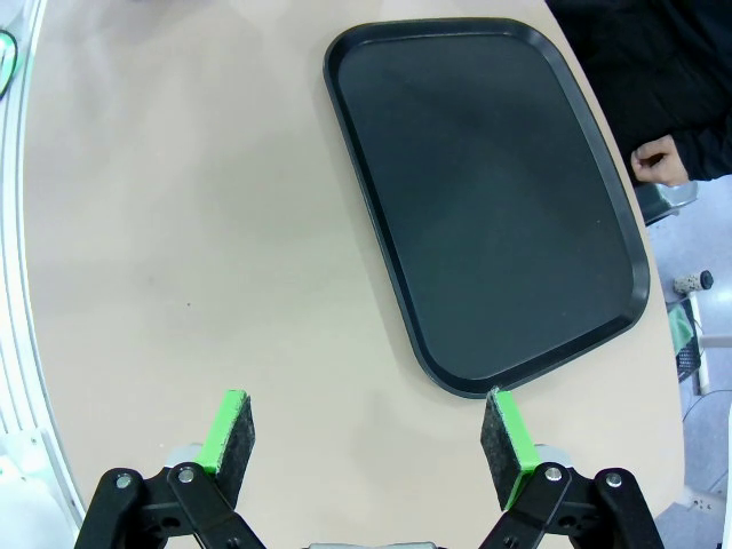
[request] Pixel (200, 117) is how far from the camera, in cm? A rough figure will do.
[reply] 31 centimetres
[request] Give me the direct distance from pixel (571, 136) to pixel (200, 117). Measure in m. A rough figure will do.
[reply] 0.35 metres
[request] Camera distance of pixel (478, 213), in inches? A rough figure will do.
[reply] 13 inches
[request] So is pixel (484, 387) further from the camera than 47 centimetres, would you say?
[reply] nope
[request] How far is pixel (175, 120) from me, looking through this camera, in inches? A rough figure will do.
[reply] 12 inches
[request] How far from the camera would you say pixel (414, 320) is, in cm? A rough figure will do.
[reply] 32 centimetres
